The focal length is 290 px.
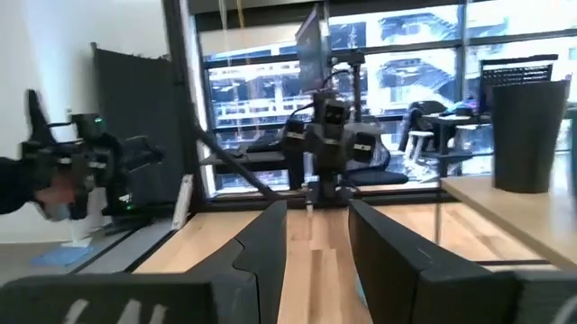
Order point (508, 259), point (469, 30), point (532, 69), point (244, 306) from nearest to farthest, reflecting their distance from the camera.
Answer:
point (244, 306) → point (508, 259) → point (532, 69) → point (469, 30)

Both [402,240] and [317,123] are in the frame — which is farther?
[317,123]

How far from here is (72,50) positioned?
2.874 meters

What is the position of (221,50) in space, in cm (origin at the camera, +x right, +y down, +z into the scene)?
(-96.8, -150.7, 390.8)

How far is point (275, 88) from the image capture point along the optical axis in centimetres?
392.5

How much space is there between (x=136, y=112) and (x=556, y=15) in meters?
5.117

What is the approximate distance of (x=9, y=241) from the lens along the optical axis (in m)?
2.870

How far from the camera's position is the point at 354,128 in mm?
615

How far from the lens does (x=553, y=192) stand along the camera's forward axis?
13.57 inches

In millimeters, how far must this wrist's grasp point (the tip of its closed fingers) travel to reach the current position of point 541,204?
330

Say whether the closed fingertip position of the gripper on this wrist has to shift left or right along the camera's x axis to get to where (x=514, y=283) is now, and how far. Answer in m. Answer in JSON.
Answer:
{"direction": "right", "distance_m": 0.018}

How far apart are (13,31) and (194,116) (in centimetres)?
301.7

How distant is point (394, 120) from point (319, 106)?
3413mm

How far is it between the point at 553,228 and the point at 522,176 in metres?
0.107

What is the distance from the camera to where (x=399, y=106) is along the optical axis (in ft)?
12.525

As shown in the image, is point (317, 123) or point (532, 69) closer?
point (317, 123)

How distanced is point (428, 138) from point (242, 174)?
3017mm

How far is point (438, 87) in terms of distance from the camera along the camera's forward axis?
3.714 meters

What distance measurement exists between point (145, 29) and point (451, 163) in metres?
3.881

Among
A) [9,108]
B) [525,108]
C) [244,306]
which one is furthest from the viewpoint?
[9,108]

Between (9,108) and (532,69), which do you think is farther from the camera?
(9,108)

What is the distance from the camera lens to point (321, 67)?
1.229m

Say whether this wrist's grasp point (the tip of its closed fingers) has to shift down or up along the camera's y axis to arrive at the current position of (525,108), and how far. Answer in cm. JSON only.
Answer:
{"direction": "up", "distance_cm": 8.0}

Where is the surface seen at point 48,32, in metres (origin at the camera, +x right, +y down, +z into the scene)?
(-2.284, -1.208, 2.676)

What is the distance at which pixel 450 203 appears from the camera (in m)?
0.728

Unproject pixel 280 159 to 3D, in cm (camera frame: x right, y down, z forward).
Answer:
(-5.2, -1.0, 124.3)

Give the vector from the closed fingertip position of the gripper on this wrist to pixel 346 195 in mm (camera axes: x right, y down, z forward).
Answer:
(132, 71, 664)
